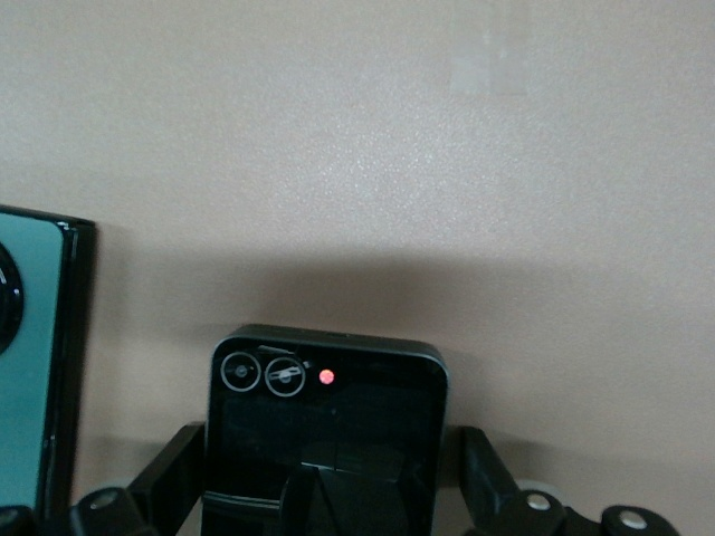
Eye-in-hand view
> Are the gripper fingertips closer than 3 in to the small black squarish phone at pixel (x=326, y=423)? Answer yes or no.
yes
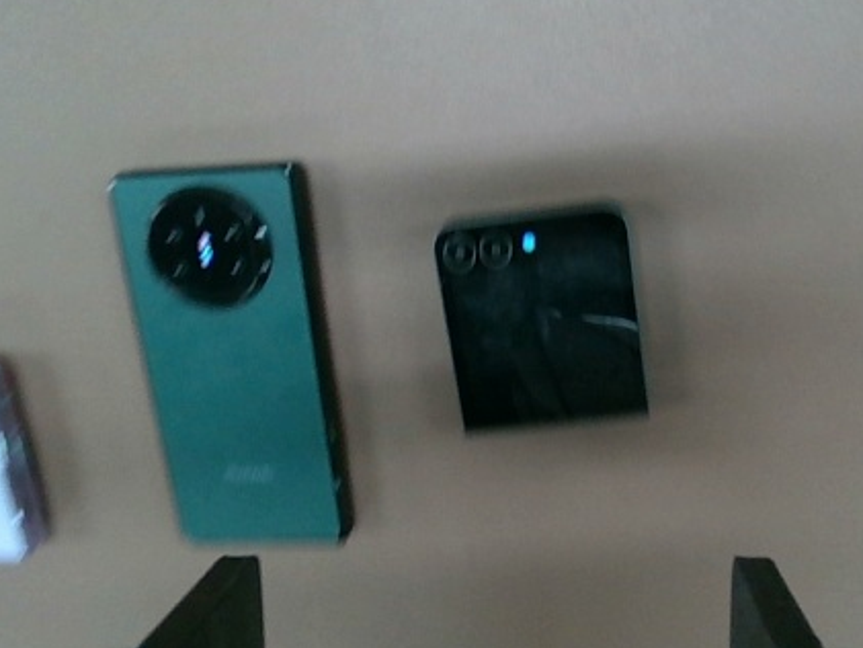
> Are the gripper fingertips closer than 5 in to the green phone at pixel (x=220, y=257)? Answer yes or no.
no
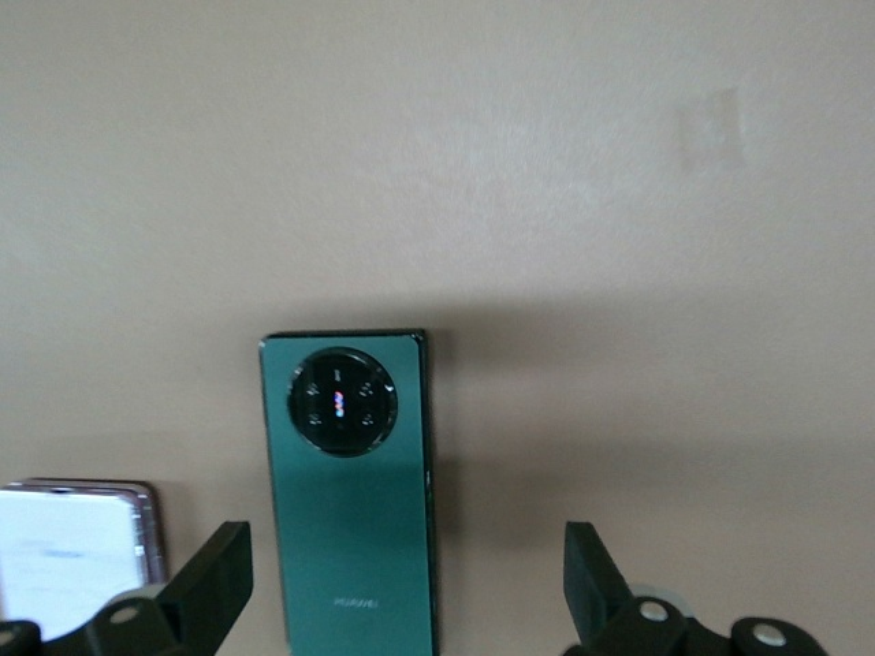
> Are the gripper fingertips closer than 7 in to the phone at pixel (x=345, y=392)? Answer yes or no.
yes
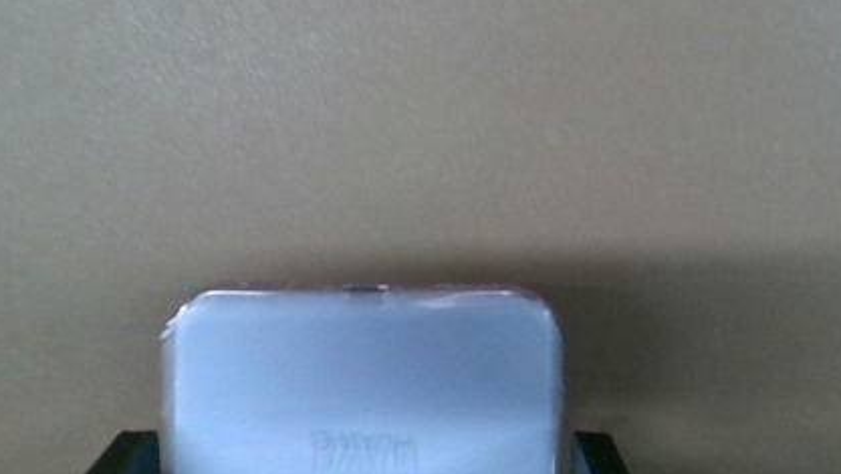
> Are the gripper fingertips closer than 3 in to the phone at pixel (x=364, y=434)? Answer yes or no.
yes
